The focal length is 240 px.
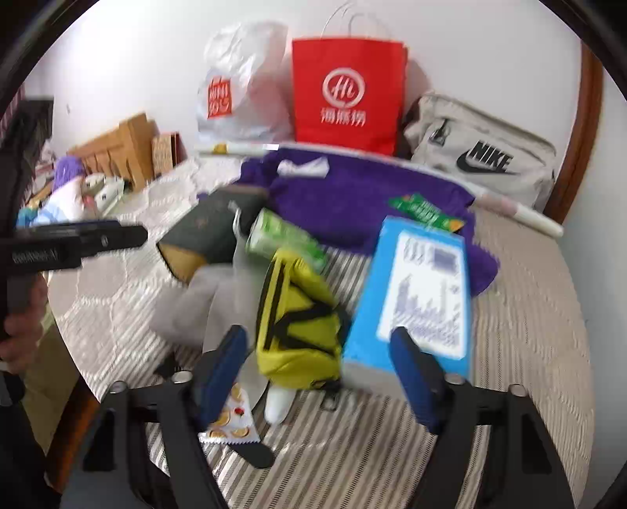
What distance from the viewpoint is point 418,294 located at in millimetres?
169

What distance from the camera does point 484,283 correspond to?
22.6 centimetres

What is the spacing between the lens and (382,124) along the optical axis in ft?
1.370

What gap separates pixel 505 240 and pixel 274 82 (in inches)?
22.45

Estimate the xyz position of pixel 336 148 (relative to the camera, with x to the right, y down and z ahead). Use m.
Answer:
(0.034, -0.230, 0.433)

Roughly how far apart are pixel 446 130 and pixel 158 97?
0.985 meters

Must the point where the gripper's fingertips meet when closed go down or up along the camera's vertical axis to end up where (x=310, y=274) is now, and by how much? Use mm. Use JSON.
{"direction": "up", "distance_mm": 30}

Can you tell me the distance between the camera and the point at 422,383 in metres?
0.070

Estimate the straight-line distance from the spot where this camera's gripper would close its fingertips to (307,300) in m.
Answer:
0.065

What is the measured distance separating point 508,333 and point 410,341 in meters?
0.215

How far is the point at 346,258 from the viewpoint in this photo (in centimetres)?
28.1

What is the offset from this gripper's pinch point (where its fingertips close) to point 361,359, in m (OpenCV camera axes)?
(0.025, 0.020, 0.009)

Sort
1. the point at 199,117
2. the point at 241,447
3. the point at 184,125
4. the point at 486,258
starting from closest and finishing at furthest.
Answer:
the point at 241,447 → the point at 486,258 → the point at 199,117 → the point at 184,125

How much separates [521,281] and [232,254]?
381 millimetres

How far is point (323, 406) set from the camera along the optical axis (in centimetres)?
16.9

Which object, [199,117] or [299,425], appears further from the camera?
[199,117]

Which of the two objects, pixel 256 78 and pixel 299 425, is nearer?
pixel 299 425

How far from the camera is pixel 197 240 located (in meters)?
0.206

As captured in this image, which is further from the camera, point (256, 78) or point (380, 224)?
point (256, 78)

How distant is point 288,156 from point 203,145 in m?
0.275

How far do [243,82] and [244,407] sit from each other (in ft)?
1.811

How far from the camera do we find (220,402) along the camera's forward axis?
71 mm

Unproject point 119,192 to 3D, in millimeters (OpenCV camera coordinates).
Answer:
(-1015, -375, 874)

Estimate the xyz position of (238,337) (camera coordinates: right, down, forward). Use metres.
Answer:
(-0.034, 0.030, 0.094)

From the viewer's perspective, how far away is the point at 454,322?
151 mm

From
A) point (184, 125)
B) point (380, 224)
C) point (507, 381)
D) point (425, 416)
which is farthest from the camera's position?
point (184, 125)

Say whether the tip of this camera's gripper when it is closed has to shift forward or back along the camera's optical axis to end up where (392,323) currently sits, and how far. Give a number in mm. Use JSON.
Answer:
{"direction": "forward", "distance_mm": 24}
